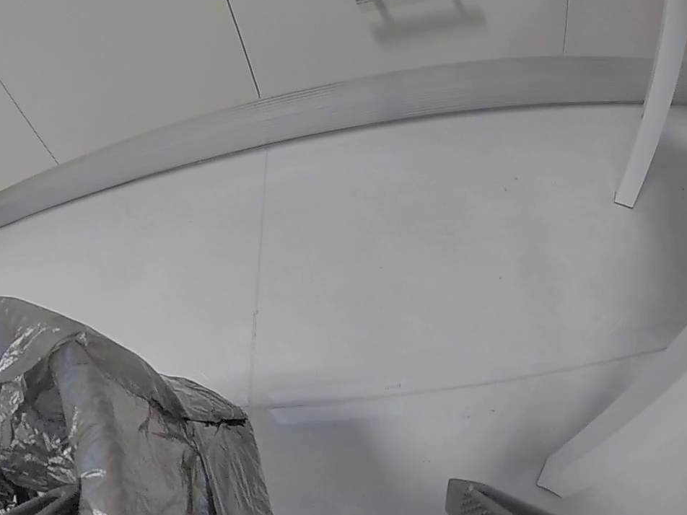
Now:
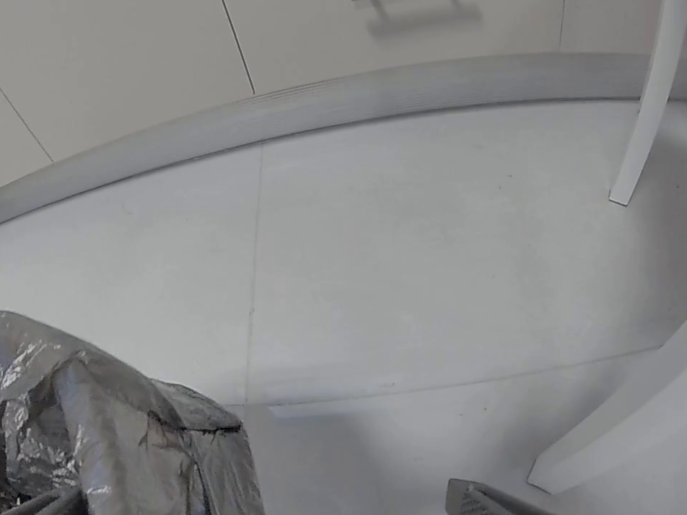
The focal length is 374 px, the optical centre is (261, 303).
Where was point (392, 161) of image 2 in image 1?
[397, 165]
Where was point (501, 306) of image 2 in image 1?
[508, 308]
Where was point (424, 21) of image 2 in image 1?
[429, 25]
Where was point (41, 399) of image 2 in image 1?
[37, 383]
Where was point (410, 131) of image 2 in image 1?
[415, 135]
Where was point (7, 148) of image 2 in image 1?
[12, 149]
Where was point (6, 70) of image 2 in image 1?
[12, 71]
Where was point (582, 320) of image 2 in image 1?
[589, 322]
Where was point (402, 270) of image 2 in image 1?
[407, 273]
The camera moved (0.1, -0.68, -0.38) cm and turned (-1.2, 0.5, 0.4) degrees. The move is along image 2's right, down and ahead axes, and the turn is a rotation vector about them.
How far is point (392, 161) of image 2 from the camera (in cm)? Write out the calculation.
Match in image 1: (397, 165)
Lens distortion: too large to triangulate
Estimated depth ≈ 49.8 cm
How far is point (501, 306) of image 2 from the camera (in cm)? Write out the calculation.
Match in image 1: (508, 308)
Lens distortion: too large to triangulate
Estimated depth ≈ 33.1 cm
